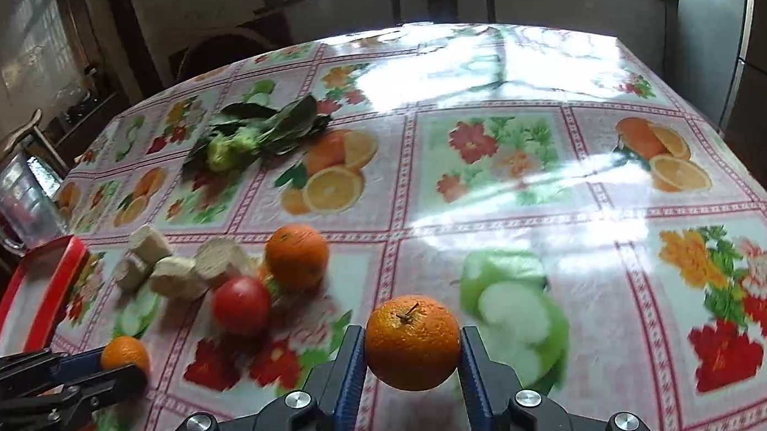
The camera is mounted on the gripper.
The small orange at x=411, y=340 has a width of 3.0 cm.
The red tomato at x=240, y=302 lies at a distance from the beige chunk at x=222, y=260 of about 3.6 cm.
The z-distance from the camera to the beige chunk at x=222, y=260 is 16.9 cm.
